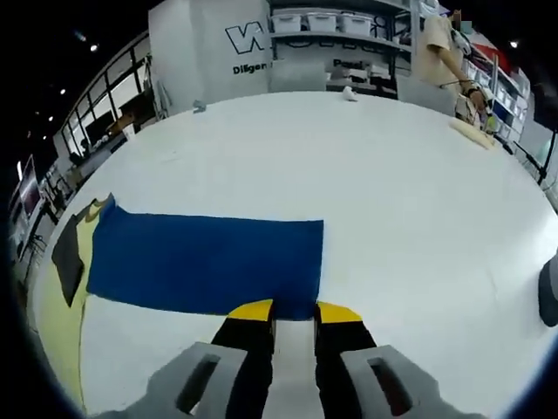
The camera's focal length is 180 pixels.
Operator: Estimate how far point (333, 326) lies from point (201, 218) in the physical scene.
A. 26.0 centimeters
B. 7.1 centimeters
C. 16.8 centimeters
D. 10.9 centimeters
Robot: C
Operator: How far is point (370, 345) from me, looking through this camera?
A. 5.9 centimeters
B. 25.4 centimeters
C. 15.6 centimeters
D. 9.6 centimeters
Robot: A
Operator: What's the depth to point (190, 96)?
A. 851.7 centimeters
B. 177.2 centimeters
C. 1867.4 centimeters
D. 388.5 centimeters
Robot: B
